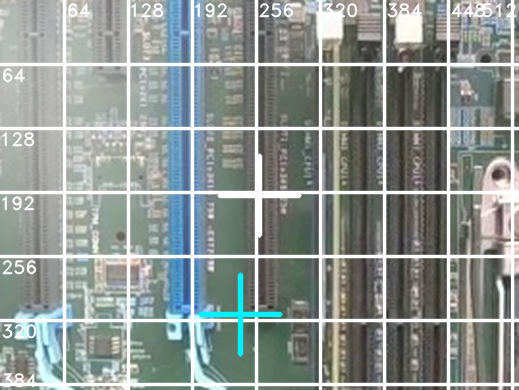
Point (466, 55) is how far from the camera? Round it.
approx. 21 centimetres
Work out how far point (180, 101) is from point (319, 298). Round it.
approx. 7 centimetres
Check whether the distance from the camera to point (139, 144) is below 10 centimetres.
no
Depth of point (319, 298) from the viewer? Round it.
approx. 22 centimetres
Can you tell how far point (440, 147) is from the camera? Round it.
approx. 21 centimetres
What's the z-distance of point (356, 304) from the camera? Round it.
approx. 22 centimetres
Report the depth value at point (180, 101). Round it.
approx. 21 centimetres
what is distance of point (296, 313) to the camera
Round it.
approx. 22 centimetres
